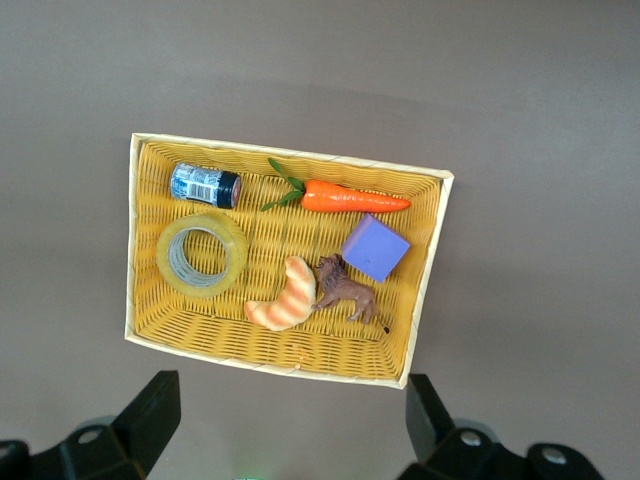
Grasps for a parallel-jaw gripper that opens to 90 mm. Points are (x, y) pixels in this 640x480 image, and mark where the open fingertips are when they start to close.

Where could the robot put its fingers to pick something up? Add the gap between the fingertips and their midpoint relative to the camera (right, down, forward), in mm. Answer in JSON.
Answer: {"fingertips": [[215, 266], [234, 291]], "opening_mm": 44, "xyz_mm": [-136, 52, 540]}

